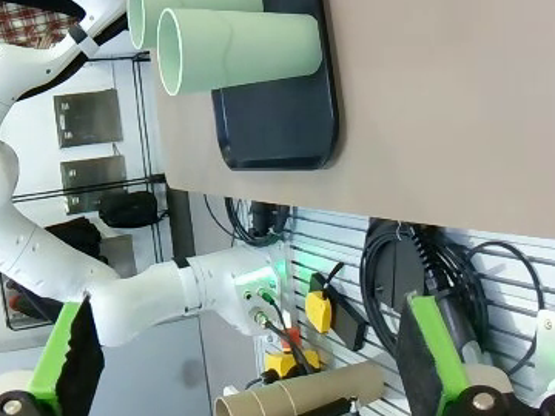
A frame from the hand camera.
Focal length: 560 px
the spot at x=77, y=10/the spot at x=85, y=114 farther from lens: The spot at x=85, y=114
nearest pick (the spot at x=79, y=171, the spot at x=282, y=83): The spot at x=282, y=83
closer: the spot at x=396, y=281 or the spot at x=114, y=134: The spot at x=396, y=281
